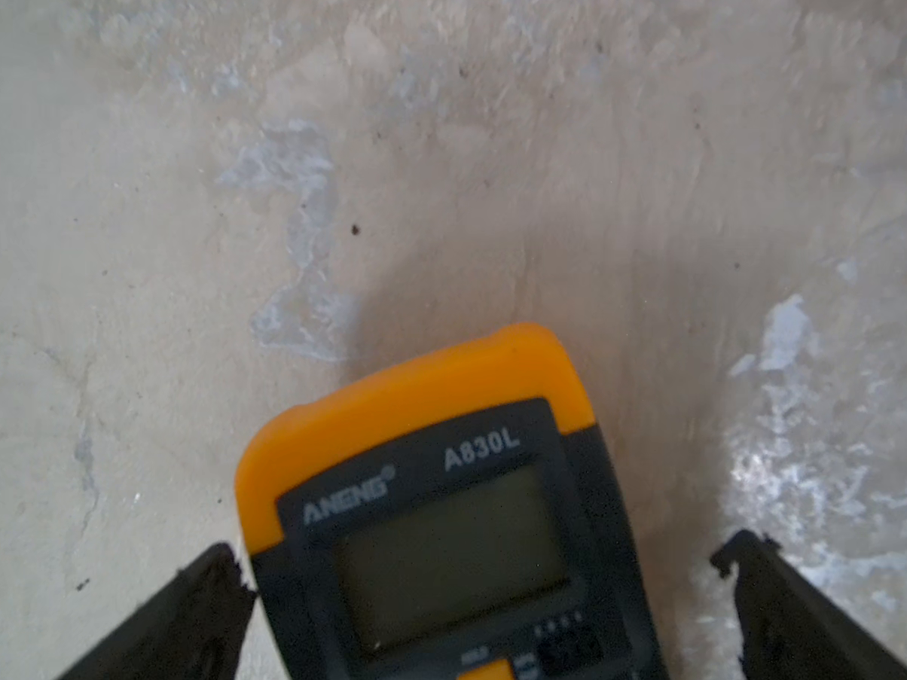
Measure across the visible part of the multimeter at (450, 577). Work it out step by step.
Physical size ≈ 6.4 cm
Opposite edges: (271, 630), (628, 526)
Apparent size = √((628 - 271)² + (630 - 526)²) = 372 px
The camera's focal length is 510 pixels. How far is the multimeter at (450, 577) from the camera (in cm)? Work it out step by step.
Depth = focal length · physical size / apparent size = 510 · 6.4 / 372 = 8.8 cm
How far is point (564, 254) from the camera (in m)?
0.120
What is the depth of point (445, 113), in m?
0.122
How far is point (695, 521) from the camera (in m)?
0.120
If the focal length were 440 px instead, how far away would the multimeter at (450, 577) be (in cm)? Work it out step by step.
Depth = focal length · physical size / apparent size = 440 · 6.4 / 372 = 7.6 cm
